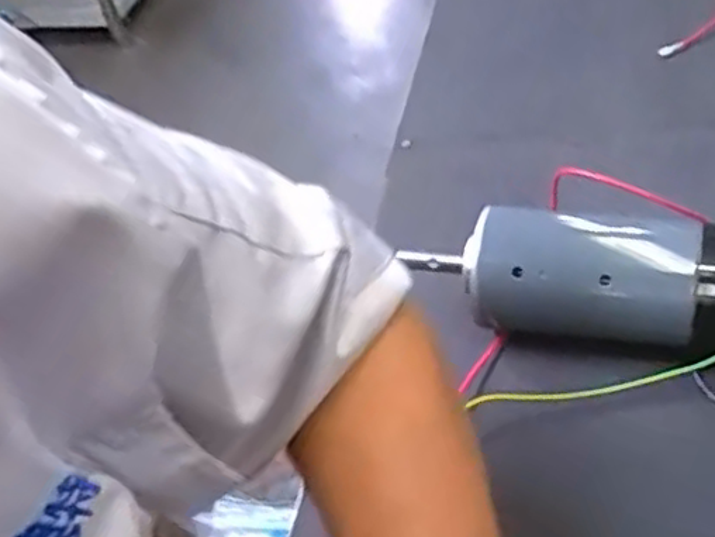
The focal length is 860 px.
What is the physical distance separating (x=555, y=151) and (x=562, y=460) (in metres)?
0.30

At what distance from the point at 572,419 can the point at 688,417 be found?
68 mm

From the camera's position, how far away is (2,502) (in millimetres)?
212

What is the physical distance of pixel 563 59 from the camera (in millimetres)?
848

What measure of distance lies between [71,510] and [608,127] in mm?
575

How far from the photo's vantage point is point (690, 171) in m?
0.64

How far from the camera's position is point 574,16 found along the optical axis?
96.6 cm

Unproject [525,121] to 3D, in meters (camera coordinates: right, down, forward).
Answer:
(0.145, -0.124, 0.726)

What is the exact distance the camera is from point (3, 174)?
205 millimetres

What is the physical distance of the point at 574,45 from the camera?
87.5 cm

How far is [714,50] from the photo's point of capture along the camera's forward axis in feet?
2.55

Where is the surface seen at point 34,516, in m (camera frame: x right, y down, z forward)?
(-0.070, 0.057, 0.214)

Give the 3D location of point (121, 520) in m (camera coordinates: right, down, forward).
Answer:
(-0.056, 0.063, 0.229)

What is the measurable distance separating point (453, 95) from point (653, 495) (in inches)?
18.91

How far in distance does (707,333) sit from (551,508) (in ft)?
0.46

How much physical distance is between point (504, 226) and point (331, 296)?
0.22m

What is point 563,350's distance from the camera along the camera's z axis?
20.34 inches

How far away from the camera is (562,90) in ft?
2.50
